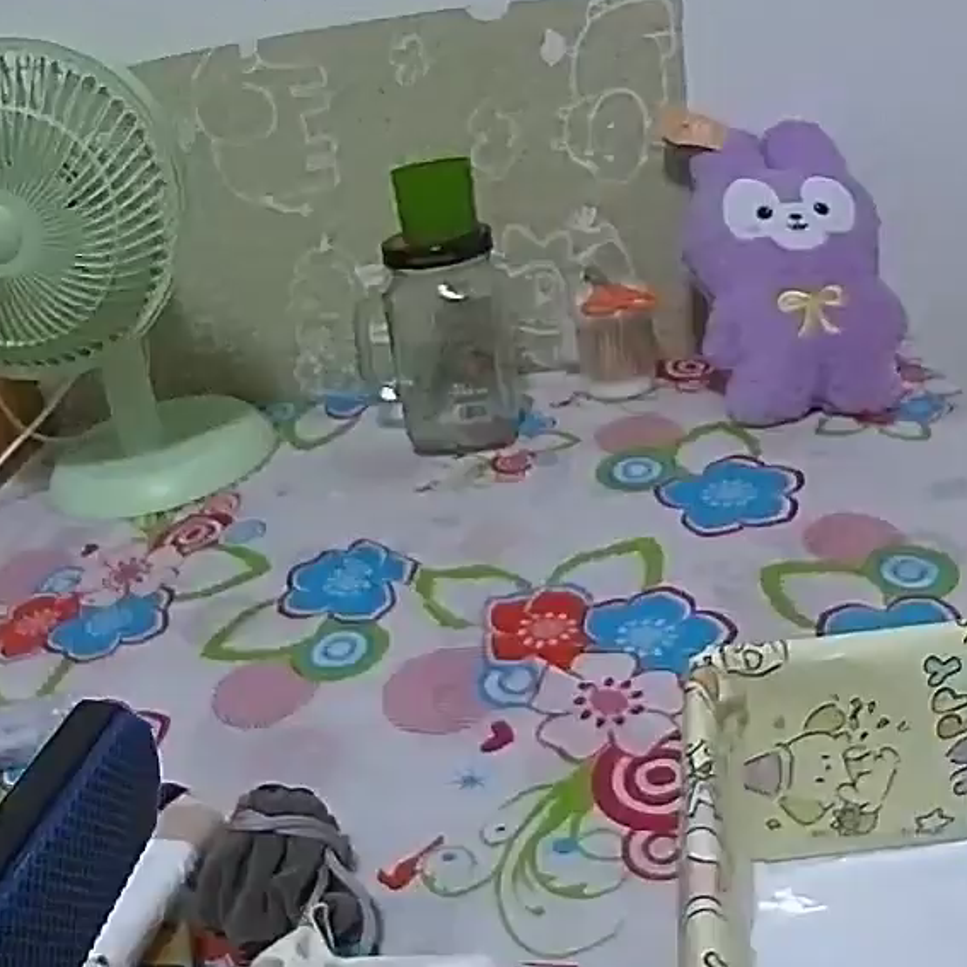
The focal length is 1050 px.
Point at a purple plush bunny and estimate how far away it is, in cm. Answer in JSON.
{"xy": [805, 328], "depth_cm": 66.1}
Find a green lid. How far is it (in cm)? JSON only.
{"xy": [435, 196], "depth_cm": 64.5}
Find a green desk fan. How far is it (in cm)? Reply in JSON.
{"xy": [19, 174], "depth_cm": 53.1}
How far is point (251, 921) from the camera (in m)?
0.311
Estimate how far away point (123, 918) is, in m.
0.291
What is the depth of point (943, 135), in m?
0.754
